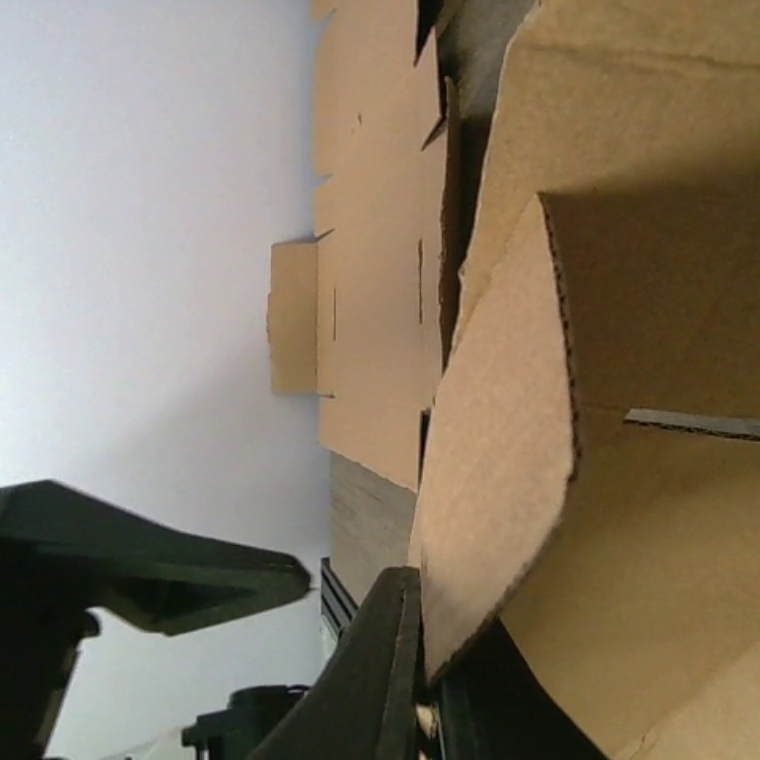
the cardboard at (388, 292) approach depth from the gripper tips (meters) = 0.411
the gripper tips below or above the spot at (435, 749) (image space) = above
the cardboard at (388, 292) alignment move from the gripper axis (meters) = left: 0.028 and down: 0.076
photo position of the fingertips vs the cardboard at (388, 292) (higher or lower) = lower
